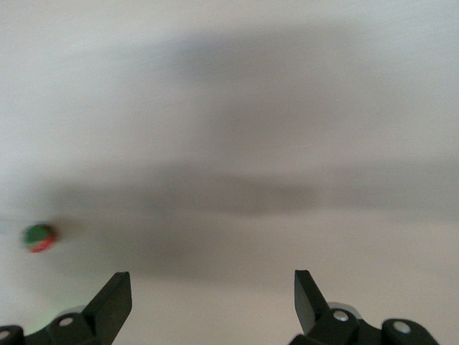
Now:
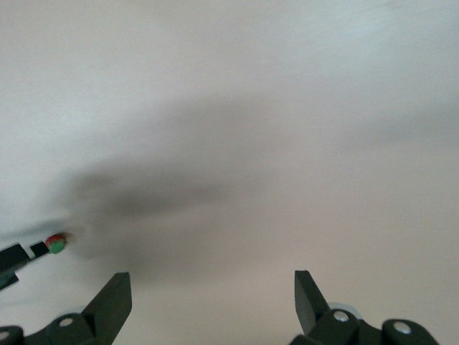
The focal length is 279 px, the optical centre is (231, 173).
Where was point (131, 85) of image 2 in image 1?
[56, 63]
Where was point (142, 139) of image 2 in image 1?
[76, 149]
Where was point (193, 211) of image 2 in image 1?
[146, 256]
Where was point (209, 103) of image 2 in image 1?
[172, 116]
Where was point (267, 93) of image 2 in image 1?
[271, 121]
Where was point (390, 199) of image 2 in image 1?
[448, 327]
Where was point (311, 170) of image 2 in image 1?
[324, 254]
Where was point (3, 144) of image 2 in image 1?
out of view
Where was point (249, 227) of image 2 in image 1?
[219, 296]
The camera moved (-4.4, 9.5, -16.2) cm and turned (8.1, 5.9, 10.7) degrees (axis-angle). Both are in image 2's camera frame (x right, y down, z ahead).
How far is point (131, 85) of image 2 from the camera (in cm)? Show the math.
Match in image 1: (56, 63)
Lens distortion: small
Without the rotation = (56, 63) rotated by (-8.1, -5.9, -10.7) degrees = (6, 137)
Disparity in x = 6 - 131 = -125 px
Pixels from centre = 6 - 231 = -225 px
Depth = (focal length × move right - pixels from centre × move ahead) / disparity = (279 × (-4.4) - (-225) × (-16.2)) / (-125) = (-1227.6 - 3645) / (-125) = -4872.6 / (-125) = 39.0 cm
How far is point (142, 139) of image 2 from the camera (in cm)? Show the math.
Match in image 1: (76, 149)
Lens distortion: small
Without the rotation = (76, 149) rotated by (-8.1, -5.9, -10.7) degrees = (37, 222)
Disparity in x = 37 - 142 = -105 px
Pixels from centre = 37 - 231 = -194 px
Depth = (focal length × move right - pixels from centre × move ahead) / disparity = (279 × (-4.4) - (-194) × (-16.2)) / (-105) = (-1227.6 - 3142.8) / (-105) = -4370.4 / (-105) = 41.6 cm
